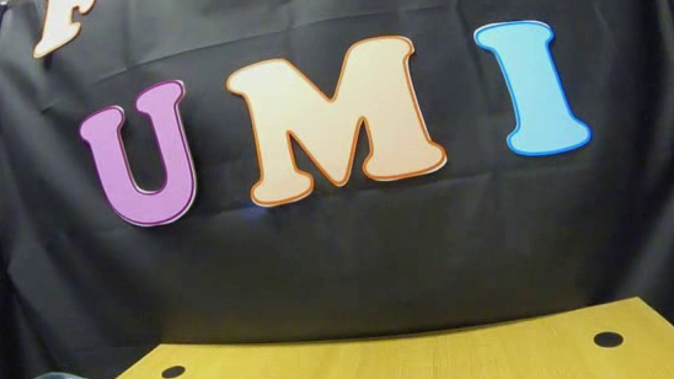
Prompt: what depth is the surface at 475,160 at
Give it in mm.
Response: 686 mm

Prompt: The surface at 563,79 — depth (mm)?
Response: 639 mm

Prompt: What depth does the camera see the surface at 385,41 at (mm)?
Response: 704 mm

